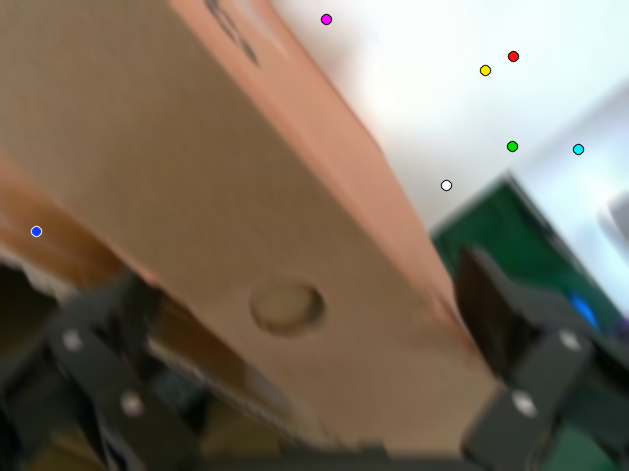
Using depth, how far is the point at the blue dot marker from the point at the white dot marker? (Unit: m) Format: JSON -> {"answer_m": 0.310}
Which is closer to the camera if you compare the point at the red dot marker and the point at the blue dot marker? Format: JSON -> {"answer": "point at the blue dot marker"}
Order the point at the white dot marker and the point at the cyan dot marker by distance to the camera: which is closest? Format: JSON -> {"answer": "point at the white dot marker"}
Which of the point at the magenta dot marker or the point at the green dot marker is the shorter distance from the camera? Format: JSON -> {"answer": "point at the magenta dot marker"}
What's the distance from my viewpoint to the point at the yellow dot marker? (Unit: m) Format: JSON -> {"answer_m": 0.339}
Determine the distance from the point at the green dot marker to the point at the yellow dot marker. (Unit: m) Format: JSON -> {"answer_m": 0.072}
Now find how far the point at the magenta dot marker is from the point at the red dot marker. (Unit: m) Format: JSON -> {"answer_m": 0.137}
